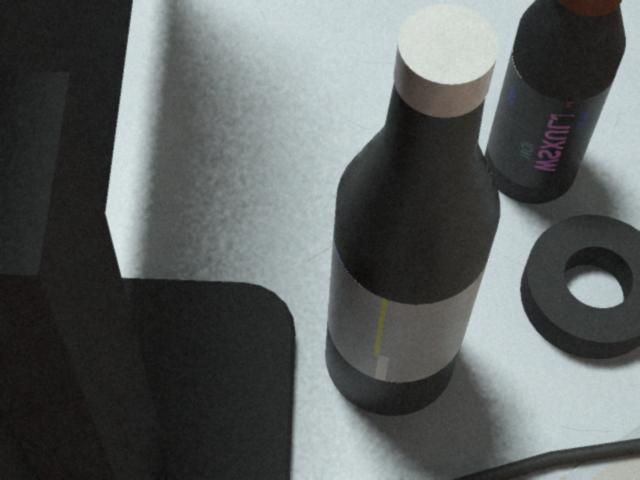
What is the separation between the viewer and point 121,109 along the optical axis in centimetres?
63.0

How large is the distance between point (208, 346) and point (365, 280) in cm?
13.0

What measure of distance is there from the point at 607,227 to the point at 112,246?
0.290 metres

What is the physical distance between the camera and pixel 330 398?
557 mm

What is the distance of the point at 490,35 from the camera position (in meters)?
0.367

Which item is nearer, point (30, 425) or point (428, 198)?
point (30, 425)

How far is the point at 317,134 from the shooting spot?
2.052ft

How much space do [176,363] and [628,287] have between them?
213 mm

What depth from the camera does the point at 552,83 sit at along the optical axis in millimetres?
524

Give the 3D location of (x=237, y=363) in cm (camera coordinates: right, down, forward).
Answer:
(-3.7, 5.5, 55.3)

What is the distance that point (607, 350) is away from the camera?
1.839 feet

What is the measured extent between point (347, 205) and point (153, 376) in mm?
158

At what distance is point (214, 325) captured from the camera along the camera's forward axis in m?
0.561

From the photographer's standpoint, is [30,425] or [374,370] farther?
[374,370]

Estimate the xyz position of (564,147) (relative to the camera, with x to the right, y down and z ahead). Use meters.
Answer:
(0.112, -0.042, 0.565)

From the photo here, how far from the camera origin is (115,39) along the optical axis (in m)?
0.524

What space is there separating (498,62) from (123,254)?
0.222 m

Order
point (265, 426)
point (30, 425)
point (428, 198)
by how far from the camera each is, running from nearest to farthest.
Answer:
point (30, 425), point (428, 198), point (265, 426)

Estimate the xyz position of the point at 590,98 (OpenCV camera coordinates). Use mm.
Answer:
(117, -61, 533)

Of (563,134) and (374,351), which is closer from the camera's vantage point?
(374,351)

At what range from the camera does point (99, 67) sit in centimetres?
48.7

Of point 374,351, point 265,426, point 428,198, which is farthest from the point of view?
point 265,426

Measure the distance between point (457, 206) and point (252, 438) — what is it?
17.3 centimetres
